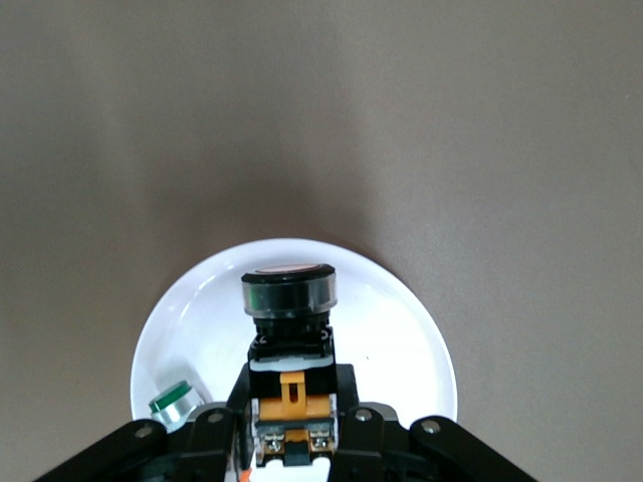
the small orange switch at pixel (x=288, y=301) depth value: 13.7cm.
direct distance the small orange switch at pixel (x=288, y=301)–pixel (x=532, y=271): 15.5cm.
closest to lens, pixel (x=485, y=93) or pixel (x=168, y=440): Pixel (x=168, y=440).
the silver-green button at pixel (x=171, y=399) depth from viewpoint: 20.8cm.
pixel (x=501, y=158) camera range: 21.7cm.
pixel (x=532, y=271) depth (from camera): 22.0cm.
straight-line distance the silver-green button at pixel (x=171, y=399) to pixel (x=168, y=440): 10.6cm.
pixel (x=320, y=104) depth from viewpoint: 22.1cm.
